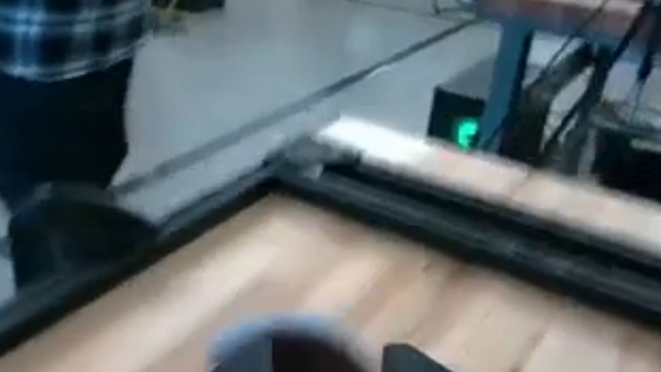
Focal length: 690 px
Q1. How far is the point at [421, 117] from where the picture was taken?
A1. 2.981 metres

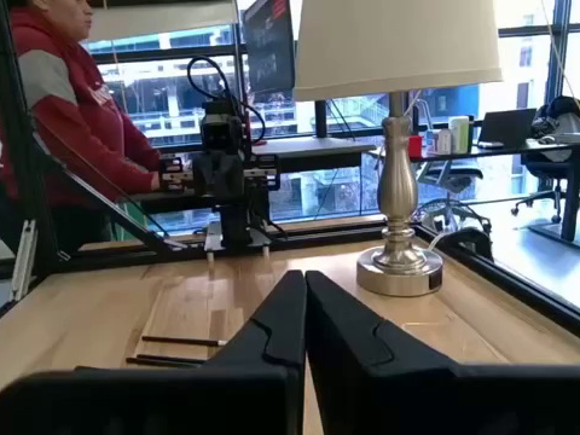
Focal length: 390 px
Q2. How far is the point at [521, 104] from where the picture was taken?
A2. 3.535 metres

